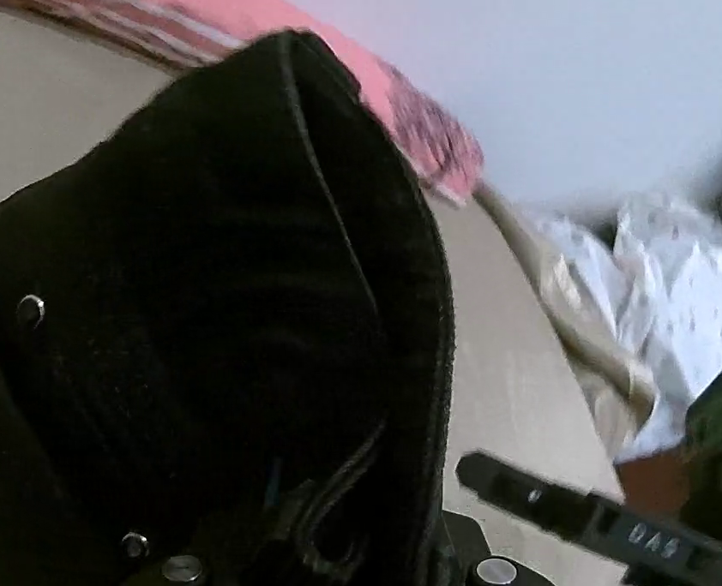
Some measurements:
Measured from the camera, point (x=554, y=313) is 0.855 m away.
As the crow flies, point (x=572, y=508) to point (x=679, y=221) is 1.337 m.
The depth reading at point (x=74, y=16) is 0.341 m.
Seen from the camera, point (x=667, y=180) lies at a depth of 1.173 m.
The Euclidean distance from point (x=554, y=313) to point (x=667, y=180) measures 0.648 m.
